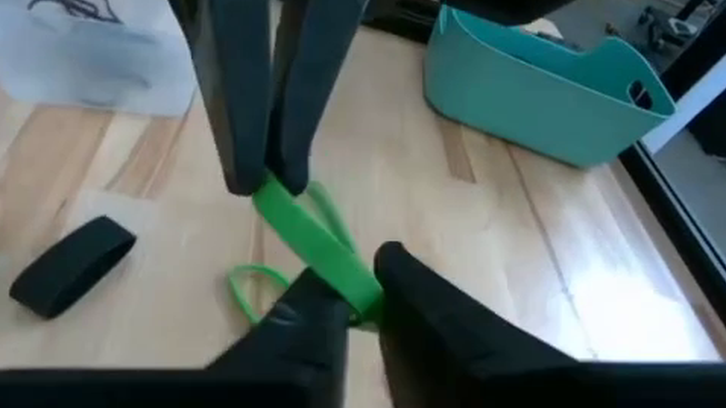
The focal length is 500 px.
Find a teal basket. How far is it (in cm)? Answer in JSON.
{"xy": [546, 96], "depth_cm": 38.7}
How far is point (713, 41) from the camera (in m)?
1.43
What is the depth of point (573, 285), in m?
0.34
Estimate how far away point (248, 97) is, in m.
0.08
